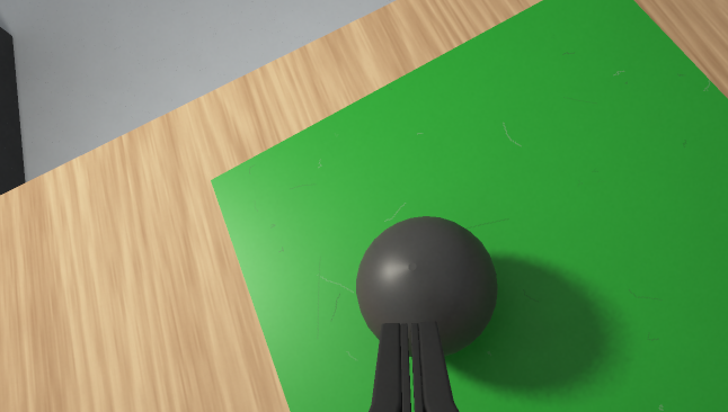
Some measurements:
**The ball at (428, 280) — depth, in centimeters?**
About 17.9 centimetres.

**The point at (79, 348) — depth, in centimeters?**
About 27.5 centimetres.

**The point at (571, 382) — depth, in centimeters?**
About 20.3 centimetres.

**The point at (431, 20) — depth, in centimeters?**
About 29.3 centimetres.

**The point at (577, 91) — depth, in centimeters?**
About 25.0 centimetres.

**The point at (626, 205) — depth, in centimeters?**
About 22.3 centimetres.

